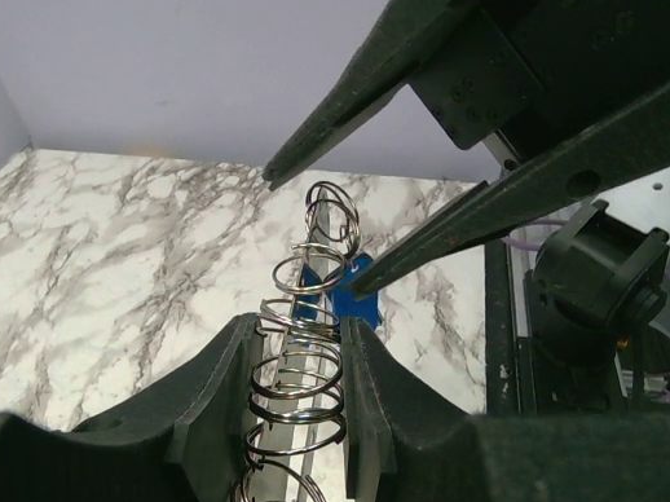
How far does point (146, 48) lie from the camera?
68.0 cm

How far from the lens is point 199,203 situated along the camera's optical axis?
667mm

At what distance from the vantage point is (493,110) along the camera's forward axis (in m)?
0.186

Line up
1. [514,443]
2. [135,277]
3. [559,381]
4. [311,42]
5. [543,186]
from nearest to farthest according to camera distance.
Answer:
[514,443], [543,186], [559,381], [135,277], [311,42]

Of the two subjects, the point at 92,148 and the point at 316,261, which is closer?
the point at 316,261

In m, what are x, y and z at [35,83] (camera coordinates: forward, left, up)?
(0.749, 0.448, 0.251)

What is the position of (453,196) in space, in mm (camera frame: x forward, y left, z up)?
(663, -153, 71)

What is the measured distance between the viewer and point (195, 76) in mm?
694

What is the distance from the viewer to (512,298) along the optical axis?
0.527m

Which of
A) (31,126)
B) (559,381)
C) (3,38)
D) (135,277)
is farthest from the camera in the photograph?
(31,126)

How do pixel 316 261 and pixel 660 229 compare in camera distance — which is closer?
pixel 316 261

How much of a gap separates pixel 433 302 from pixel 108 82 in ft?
1.833

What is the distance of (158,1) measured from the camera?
25.05 inches

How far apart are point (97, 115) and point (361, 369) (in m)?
0.795

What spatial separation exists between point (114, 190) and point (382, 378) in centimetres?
68.8

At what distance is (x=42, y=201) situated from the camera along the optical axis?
68.4 centimetres

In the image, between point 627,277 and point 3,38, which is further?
point 3,38

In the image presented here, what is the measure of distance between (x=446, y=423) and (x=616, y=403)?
431 mm

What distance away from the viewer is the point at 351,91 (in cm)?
15.7

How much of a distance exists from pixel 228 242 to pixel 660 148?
516mm

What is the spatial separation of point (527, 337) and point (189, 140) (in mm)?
550

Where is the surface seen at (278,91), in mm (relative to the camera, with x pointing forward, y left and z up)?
(684, 76, 214)

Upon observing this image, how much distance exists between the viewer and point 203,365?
10.1 cm
